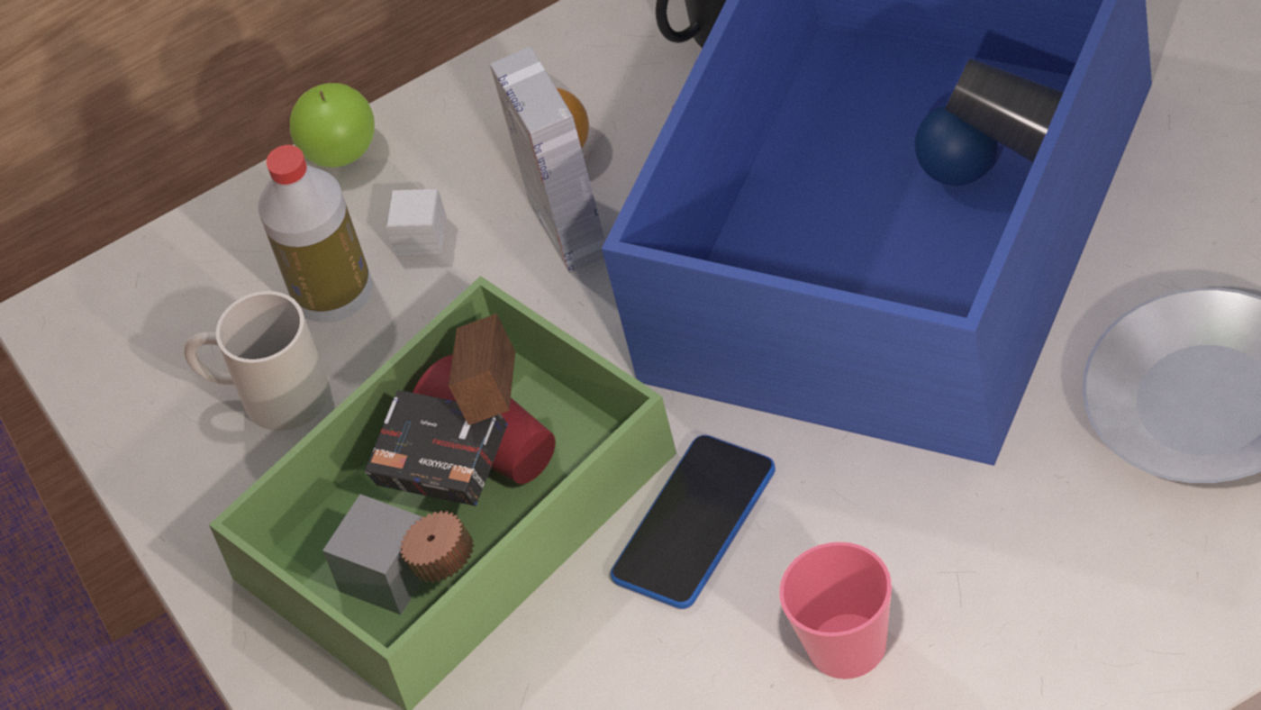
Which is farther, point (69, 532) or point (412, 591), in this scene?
point (69, 532)

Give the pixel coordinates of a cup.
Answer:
(1004, 106)

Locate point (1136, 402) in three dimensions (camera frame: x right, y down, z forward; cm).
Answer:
(38.9, 3.6, 282.9)

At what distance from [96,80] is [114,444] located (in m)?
0.45

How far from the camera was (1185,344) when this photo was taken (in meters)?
2.85

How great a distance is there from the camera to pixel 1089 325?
288.6 cm

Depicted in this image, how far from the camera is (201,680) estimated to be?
3776 mm

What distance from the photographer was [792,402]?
2859 millimetres

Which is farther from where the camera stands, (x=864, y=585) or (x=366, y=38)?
(x=366, y=38)

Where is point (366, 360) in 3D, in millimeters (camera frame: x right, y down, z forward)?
(-214, 5, 2983)

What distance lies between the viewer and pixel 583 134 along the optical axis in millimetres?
3049

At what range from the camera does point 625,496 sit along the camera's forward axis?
9.350ft

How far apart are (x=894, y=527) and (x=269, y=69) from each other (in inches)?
35.03

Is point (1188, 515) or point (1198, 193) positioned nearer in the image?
point (1188, 515)

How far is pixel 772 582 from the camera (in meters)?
2.79

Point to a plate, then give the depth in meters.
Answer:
(1181, 386), 2.832 meters

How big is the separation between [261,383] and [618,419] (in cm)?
28.3

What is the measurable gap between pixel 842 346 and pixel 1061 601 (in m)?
0.25

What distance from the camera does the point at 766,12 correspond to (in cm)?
299.1
